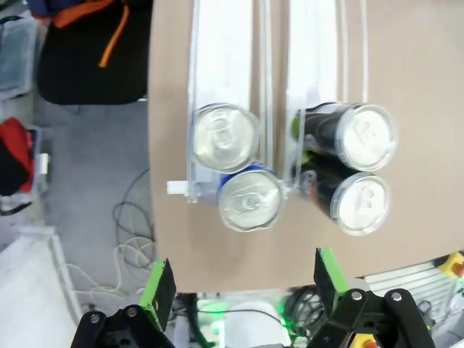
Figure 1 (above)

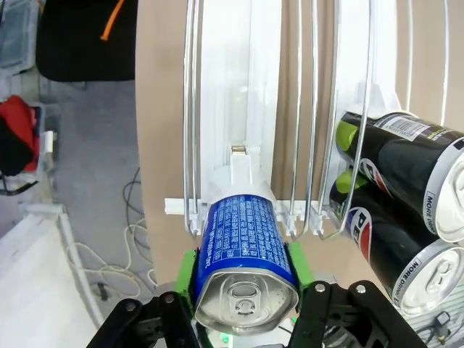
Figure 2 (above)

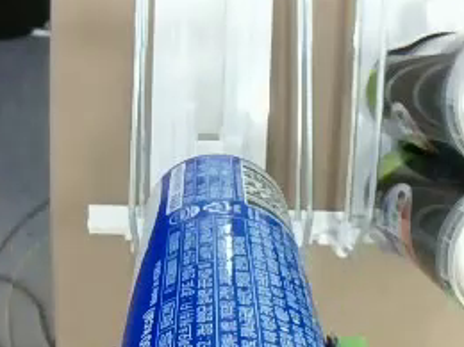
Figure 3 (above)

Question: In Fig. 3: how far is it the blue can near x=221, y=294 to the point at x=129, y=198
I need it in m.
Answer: about 0.242 m

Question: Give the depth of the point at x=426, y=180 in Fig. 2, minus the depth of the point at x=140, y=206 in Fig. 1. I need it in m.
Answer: -1.189 m

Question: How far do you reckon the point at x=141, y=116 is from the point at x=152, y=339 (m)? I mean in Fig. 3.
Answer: about 0.247 m

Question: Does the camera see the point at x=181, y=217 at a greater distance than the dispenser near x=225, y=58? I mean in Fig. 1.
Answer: yes

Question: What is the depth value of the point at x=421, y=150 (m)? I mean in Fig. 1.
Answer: about 0.360 m

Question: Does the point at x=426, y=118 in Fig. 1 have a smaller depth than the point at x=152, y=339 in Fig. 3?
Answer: no

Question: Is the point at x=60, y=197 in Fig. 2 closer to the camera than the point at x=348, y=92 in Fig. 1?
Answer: no

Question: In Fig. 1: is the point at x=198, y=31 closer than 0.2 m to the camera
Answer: no

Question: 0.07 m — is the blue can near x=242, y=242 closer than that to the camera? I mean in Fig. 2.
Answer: no

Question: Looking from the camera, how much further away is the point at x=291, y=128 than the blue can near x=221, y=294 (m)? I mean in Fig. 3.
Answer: about 0.230 m

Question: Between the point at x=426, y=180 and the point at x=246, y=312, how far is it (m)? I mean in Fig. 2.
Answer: about 0.110 m

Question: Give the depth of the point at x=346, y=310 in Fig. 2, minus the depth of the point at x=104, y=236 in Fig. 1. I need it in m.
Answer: -1.219 m

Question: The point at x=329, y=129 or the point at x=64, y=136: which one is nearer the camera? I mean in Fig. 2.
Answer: the point at x=329, y=129

